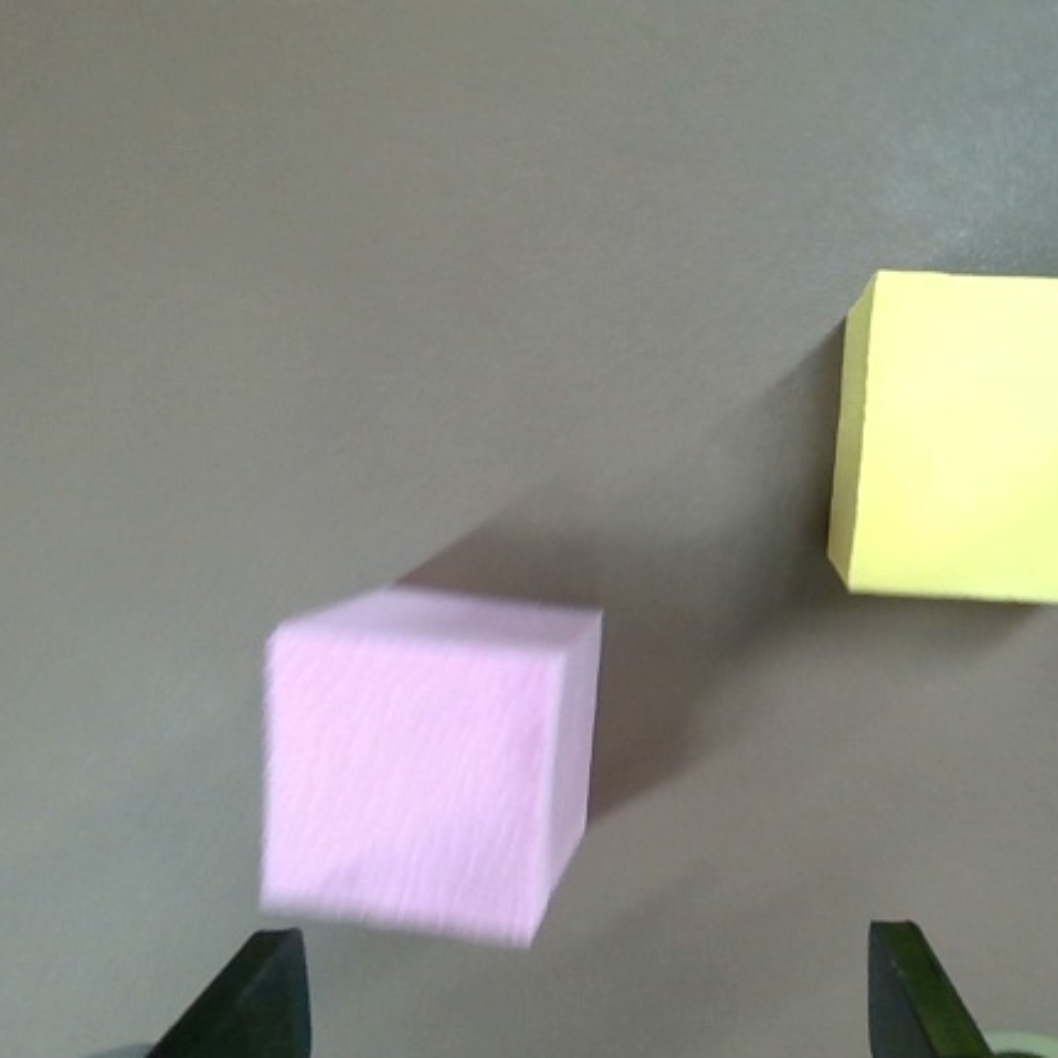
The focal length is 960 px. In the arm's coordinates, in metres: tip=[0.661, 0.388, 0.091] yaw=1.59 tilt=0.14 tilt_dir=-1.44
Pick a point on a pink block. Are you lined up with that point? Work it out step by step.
Pink block: at (430, 713)
Where the gripper would land: (656, 771)
Gap right in the image ≈ -0.037 m
Gap up in the image ≈ 0.033 m
Image right, in the arm's axes = (cos(yaw), sin(yaw)) = (cos(1.59), sin(1.59)) = (-0.019, 1.000)
Image up, in the arm's axes = (-sin(yaw), cos(yaw)) = (-1.000, -0.019)
Move = gap right · image right + gap up · image up = -0.037 · (-0.019, 1.000) + 0.033 · (-1.000, -0.019) = (-0.032, -0.038) m
New position = tip + move = (0.661, 0.388) + (-0.032, -0.038) = (0.629, 0.350) m
Distance to move = √((-0.032)² + (-0.038)²) = 0.050 m
Lined up (within 0.02 m)? 0.050 ≥ 0.02, so no
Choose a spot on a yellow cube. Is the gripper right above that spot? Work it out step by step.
Yellow cube: at (1022, 425)
Where the gripper would land: (656, 771)
Gap right in the image ≈ 0.077 m
Gap up in the image ≈ 0.089 m
Image right, in the arm's axes = (cos(yaw), sin(yaw)) = (cos(1.59), sin(1.59)) = (-0.019, 1.000)
Image up, in the arm's axes = (-sin(yaw), cos(yaw)) = (-1.000, -0.019)
Move = gap right · image right + gap up · image up = 0.077 · (-0.019, 1.000) + 0.089 · (-1.000, -0.019) = (-0.090, 0.075) m
New position = tip + move = (0.661, 0.388) + (-0.090, 0.075) = (0.571, 0.463) m
Distance to move = √((-0.090)² + 0.075²) = 0.117 m
Lined up (within 0.02 m)? 0.117 ≥ 0.02, so no
